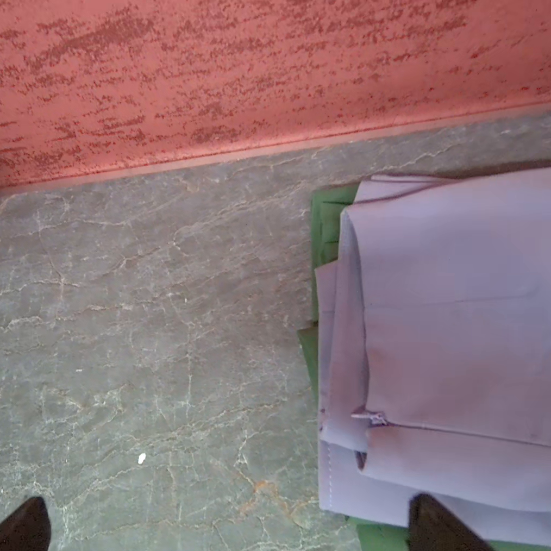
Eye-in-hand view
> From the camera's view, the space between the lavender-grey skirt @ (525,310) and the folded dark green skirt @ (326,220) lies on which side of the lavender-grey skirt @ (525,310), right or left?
left
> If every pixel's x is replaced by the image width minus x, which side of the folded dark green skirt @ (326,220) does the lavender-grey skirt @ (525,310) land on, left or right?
left
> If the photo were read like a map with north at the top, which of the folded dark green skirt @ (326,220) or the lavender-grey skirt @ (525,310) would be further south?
the lavender-grey skirt
